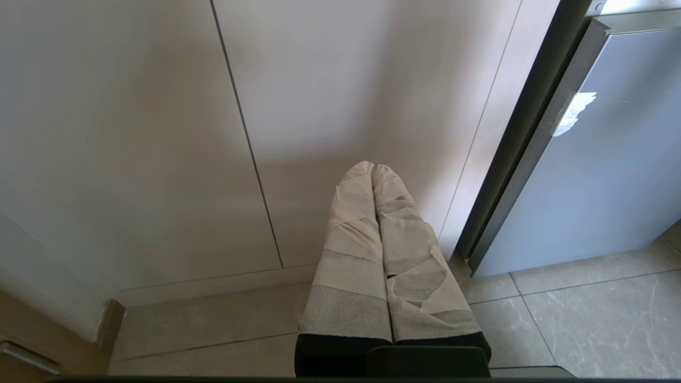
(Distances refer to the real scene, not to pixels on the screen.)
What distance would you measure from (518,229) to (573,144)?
295 millimetres

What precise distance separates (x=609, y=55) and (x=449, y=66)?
0.24 m

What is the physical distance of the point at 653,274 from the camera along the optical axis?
115.5 cm

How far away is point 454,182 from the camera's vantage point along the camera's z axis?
867 mm

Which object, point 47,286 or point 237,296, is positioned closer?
point 47,286

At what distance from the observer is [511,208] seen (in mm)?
848

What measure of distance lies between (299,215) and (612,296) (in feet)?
3.36

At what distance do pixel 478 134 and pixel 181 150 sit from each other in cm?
59.6

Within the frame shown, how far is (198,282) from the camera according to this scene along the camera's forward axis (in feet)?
3.29

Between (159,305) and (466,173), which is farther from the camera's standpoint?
(159,305)

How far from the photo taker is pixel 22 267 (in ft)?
2.29

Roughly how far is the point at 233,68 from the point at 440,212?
644mm

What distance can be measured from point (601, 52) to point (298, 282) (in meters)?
0.92

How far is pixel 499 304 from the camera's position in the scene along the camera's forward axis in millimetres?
1091

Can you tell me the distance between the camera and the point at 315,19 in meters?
0.52

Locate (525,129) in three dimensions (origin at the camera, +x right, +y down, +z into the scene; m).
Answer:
(0.387, -0.129, 0.745)

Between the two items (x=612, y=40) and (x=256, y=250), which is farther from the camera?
(x=256, y=250)

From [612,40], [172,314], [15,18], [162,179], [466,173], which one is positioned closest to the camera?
[15,18]

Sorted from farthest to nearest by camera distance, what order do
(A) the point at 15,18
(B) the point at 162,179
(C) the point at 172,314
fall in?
(C) the point at 172,314 > (B) the point at 162,179 > (A) the point at 15,18

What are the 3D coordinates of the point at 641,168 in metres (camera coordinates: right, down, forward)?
(0.692, -0.052, 0.814)

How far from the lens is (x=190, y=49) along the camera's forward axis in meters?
0.52

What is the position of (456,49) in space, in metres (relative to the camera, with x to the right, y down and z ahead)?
(0.192, -0.237, 0.593)

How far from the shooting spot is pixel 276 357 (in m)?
0.98
